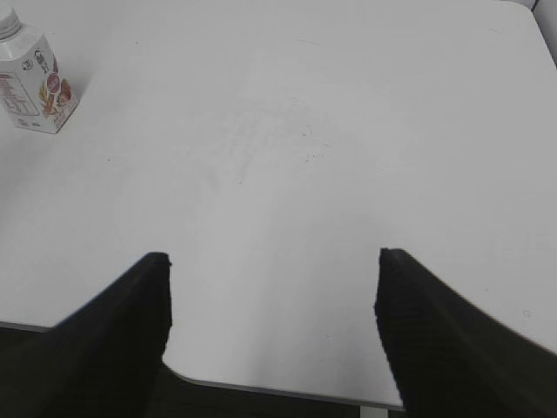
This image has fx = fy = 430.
lateral correction for the bottle at x=34, y=85 = left
TCP approach offset of the bottle at x=34, y=85 = 0.32 metres
